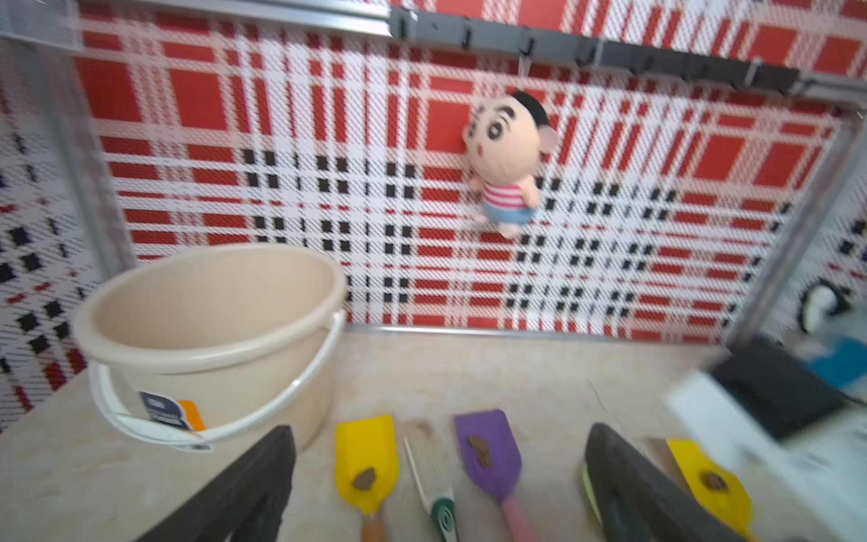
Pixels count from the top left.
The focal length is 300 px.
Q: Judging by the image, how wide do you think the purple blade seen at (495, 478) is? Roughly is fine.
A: About 7 cm across.
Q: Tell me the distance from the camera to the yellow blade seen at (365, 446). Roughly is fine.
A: 36 cm.
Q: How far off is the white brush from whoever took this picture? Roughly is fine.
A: Close to 37 cm.
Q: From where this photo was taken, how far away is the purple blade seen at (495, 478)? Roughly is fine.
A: I'd estimate 35 cm.
